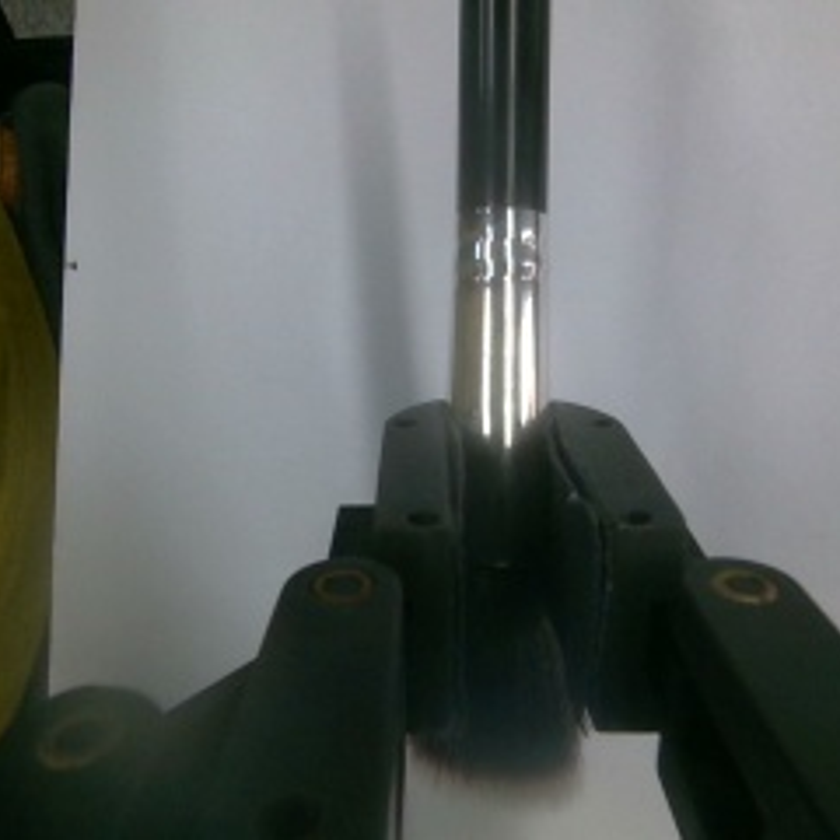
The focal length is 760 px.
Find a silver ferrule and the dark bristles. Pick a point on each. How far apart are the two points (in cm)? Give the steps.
Silver ferrule: at (498, 299), depth ≈ 8.3 cm
Dark bristles: at (509, 726), depth ≈ 8.5 cm
Difference in the image plane ≈ 4.8 cm
Depth difference = 8.5 − 8.3 = 0.2 cm
Straight-line distance = √(difference in the image plane² + depth difference²) = √(4.8² + 0.2²) = 4.8 cm
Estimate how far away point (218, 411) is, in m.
0.17
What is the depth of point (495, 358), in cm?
8.4
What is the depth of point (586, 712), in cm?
7.5
